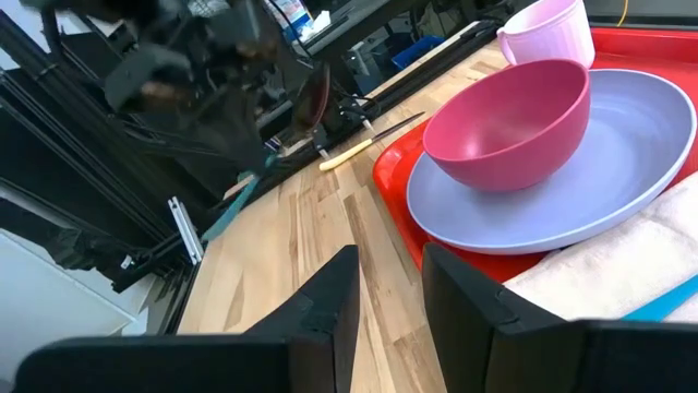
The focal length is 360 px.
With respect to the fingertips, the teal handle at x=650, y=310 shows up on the right side of the frame.
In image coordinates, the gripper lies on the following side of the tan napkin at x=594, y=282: left.
